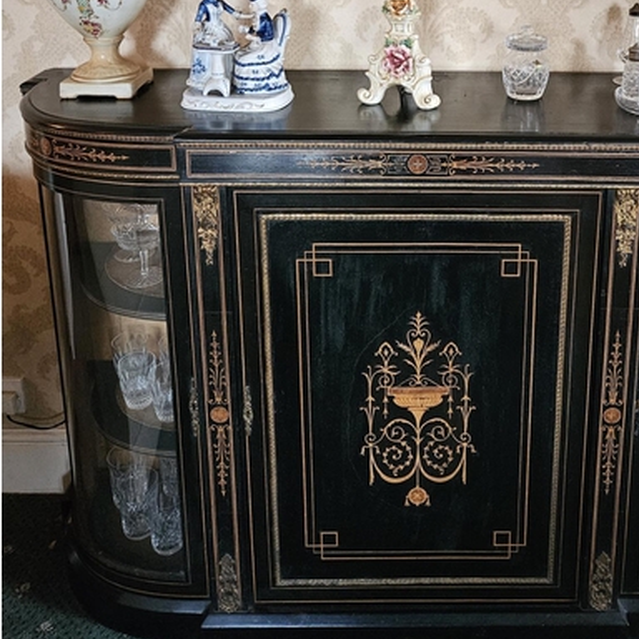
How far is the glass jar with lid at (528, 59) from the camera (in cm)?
205.5
